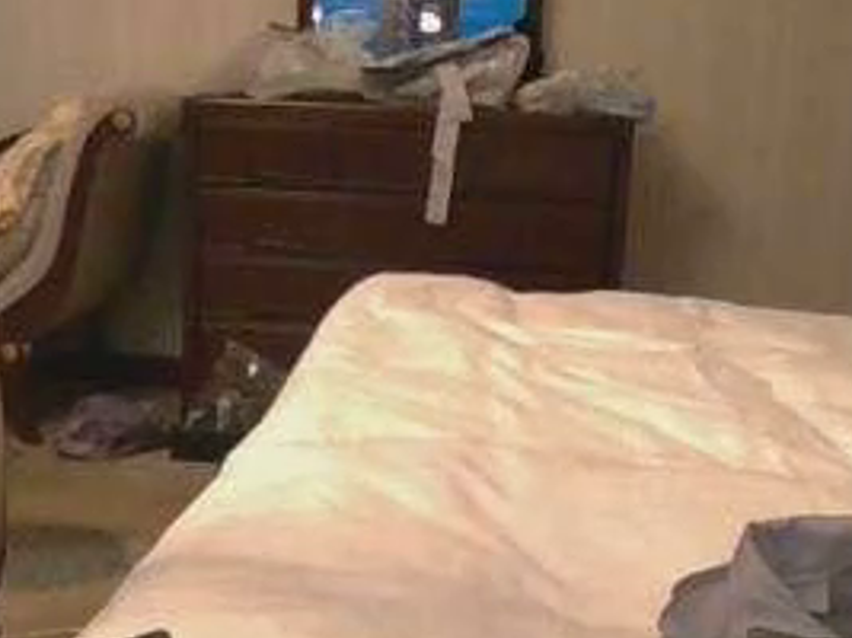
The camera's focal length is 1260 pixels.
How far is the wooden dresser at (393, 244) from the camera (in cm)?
335.9
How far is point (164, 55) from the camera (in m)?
3.800
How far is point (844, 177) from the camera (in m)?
3.737
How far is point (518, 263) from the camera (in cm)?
333.3
